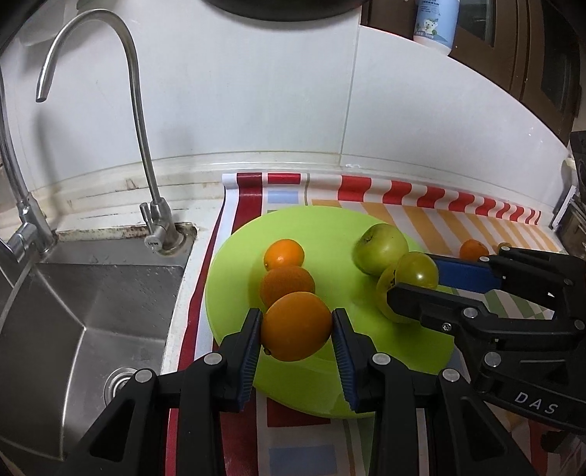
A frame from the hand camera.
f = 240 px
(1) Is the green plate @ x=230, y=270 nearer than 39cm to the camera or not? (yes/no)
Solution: yes
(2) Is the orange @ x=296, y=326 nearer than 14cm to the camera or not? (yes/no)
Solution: yes
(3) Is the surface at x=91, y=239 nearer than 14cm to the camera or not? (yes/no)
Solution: no
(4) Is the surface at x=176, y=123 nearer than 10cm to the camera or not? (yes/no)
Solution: no
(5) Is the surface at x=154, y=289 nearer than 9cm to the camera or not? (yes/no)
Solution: no
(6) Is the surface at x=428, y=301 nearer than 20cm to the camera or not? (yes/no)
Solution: yes
